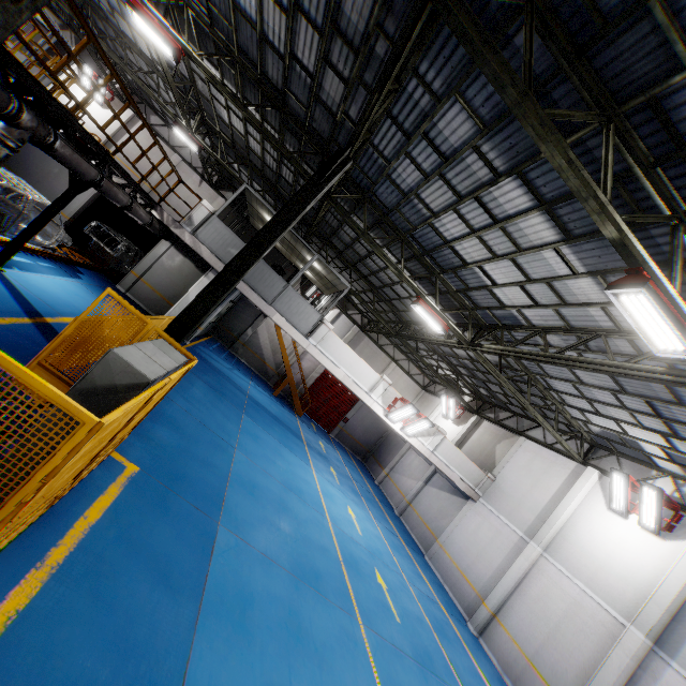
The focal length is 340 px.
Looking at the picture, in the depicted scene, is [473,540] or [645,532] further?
[473,540]

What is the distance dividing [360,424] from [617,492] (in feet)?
60.3

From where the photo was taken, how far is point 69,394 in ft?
13.5

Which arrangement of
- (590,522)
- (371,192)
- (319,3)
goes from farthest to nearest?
(590,522) → (371,192) → (319,3)

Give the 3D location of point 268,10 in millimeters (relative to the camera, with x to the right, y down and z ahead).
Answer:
(-1770, -7907, 8148)

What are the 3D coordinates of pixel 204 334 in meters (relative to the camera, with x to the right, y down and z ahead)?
(-9.48, -0.55, 23.44)

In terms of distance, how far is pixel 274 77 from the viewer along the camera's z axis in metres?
10.2

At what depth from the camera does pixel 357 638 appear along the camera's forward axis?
23.6ft

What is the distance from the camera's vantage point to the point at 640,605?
409 inches

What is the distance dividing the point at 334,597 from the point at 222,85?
14.5 meters

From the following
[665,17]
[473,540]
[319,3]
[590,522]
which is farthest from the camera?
[473,540]

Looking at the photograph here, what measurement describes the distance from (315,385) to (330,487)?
1271 centimetres

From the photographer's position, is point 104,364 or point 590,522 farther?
point 590,522

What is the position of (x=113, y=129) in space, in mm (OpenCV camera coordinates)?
(-15375, -14300, 22938)

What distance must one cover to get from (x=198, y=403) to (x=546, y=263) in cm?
1118

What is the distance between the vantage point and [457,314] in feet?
47.8

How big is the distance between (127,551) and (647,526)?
15.0m

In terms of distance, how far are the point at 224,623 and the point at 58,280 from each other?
1198 centimetres

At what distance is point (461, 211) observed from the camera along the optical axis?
8.99m

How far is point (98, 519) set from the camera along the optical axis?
4.90 m

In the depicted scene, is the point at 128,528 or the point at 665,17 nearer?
the point at 665,17

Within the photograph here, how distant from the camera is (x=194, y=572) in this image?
5398mm

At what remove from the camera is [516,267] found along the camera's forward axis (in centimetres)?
910
